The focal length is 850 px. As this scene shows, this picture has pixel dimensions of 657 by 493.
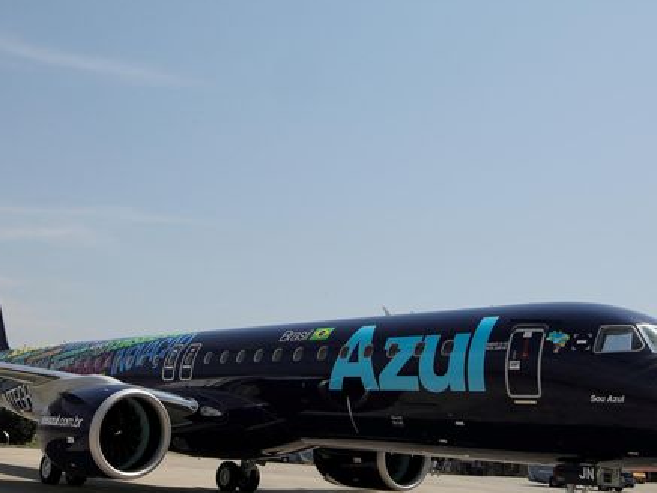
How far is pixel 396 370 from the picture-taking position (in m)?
15.0

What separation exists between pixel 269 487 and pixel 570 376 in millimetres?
13807

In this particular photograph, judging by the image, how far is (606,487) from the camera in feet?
41.8

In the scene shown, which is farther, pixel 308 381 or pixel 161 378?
pixel 161 378

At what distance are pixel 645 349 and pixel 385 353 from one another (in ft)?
14.9

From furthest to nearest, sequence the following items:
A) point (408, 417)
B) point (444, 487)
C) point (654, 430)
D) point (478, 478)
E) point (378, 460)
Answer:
1. point (478, 478)
2. point (444, 487)
3. point (378, 460)
4. point (408, 417)
5. point (654, 430)

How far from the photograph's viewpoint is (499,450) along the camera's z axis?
13.5 m

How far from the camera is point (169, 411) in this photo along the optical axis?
1820cm

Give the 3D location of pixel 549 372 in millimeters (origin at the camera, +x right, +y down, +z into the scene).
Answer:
(3242, 1870, 12981)

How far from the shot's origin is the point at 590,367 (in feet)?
41.6

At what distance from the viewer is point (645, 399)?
39.5 ft

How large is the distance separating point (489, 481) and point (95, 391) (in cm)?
3021

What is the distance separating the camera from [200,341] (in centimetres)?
2030

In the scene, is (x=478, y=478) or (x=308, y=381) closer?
(x=308, y=381)

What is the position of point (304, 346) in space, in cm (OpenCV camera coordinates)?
(-50, 204, 1729)

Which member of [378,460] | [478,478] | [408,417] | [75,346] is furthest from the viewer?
[478,478]

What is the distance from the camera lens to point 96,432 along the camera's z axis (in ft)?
50.1

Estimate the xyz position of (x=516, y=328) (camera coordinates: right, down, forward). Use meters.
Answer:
(2.94, 1.30, 13.80)

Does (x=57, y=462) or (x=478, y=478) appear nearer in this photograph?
(x=57, y=462)

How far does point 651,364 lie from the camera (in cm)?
1228

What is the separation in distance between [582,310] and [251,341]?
770 cm

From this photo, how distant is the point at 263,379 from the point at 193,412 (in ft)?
6.05

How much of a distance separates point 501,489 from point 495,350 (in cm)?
2194
